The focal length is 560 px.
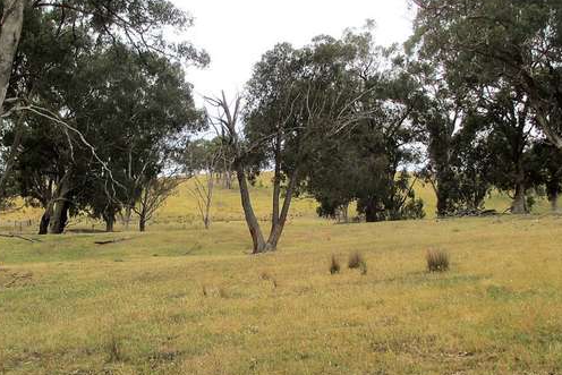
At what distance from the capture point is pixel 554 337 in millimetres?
6535

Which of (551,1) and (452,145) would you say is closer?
(551,1)

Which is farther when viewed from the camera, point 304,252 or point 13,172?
point 13,172

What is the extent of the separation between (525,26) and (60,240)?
26.2 m

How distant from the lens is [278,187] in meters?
25.2

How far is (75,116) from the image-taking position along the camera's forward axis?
99.9 ft

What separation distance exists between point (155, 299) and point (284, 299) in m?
2.62

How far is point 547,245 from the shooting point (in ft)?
50.8

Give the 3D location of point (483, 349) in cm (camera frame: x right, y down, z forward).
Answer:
(219, 177, 624)

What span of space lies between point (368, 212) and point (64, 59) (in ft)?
114

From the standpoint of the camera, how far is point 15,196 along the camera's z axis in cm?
4646

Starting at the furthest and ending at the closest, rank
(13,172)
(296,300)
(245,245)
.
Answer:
(13,172) > (245,245) > (296,300)

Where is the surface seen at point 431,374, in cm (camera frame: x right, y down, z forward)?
(144, 181, 549)

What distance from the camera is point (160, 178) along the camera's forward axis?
57.1 m

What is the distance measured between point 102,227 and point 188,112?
3714cm

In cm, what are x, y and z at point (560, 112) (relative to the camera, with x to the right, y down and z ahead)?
(1354, -359, 2904)

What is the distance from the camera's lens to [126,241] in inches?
1308

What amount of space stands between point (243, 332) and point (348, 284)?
384 centimetres

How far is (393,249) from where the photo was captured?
18.0 m

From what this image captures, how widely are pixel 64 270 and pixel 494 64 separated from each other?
19.9 m

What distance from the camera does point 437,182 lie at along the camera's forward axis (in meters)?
53.3

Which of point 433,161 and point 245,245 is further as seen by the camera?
point 433,161

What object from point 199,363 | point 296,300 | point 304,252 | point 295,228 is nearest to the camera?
point 199,363
